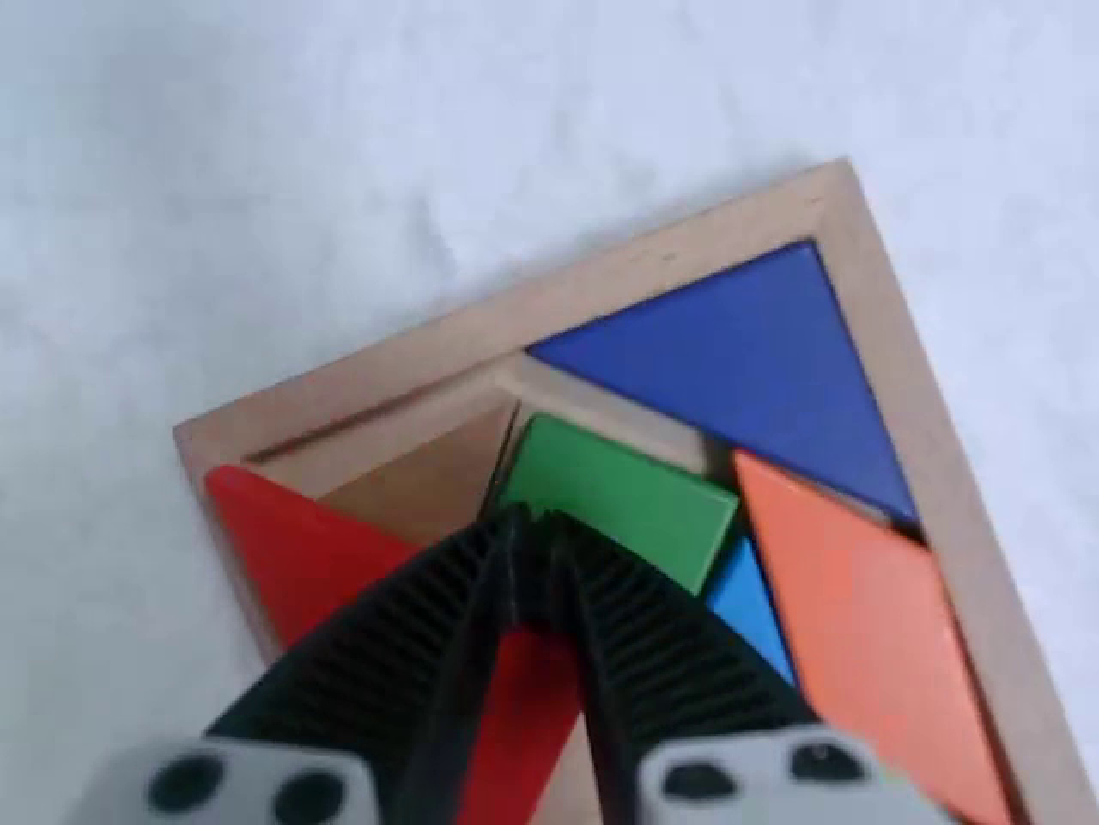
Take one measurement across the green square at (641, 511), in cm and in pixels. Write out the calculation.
Actual span ≈ 3.9 cm
Endpoints: (513, 457), (722, 546)
Span in pixels = √((722 - 513)² + (546 - 457)²) = 227 px
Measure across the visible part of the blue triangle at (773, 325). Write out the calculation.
Actual span ≈ 3.5 cm
Endpoints: (722, 439), (810, 243)
Span in pixels = √((810 - 722)² + (439 - 243)²) = 215 px
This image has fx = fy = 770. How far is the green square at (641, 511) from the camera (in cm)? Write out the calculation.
Distance = focal length × actual span / span in pixels = 770 × 3.9 / 227 = 13.2 cm
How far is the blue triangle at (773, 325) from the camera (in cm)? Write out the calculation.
Distance = focal length × actual span / span in pixels = 770 × 3.5 / 215 = 12.5 cm
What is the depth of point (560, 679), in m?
0.130
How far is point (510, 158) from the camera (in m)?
0.137
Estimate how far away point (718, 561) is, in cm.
13.4
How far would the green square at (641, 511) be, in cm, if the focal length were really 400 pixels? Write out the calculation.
Distance = focal length × actual span / span in pixels = 400 × 3.9 / 227 = 6.9 cm
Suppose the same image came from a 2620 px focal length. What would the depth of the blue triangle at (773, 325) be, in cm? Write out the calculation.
Distance = focal length × actual span / span in pixels = 2620 × 3.5 / 215 = 42.7 cm
